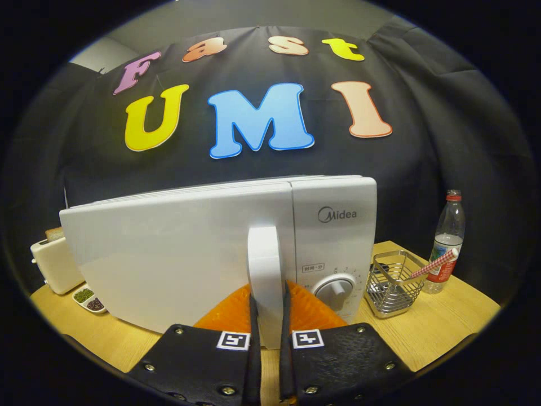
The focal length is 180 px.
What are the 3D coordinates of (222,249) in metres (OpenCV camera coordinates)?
(-0.036, 0.040, 0.133)

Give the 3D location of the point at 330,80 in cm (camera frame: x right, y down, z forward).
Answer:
(22.1, -53.0, 51.6)

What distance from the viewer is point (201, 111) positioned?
56.2 centimetres

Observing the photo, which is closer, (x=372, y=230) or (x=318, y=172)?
(x=372, y=230)

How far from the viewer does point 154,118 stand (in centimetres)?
55.6

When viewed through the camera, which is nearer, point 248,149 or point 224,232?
point 224,232

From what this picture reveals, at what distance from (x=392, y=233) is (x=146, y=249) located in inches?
26.23

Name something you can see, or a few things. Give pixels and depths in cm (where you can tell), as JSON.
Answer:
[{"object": "white boxy microwave oven", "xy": [221, 248], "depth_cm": 13.3}, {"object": "small square wire-mesh metal basket", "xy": [390, 285]}, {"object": "cream-coloured toaster", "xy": [52, 264]}, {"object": "pale wooden table", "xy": [428, 333]}, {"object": "white upright bar handle", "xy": [266, 270]}, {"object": "red cap", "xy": [454, 198]}]

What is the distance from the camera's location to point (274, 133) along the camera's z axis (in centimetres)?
55.3

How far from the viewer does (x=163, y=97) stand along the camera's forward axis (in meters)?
0.550

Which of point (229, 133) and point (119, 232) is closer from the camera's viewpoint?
point (119, 232)

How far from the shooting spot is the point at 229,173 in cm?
57.3

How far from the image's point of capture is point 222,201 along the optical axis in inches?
5.02

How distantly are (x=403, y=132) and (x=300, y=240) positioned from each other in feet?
2.151

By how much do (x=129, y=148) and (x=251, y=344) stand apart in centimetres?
81.8

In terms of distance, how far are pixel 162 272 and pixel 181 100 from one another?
0.728 meters

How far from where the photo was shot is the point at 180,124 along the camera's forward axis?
0.564 m

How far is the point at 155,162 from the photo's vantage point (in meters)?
0.570
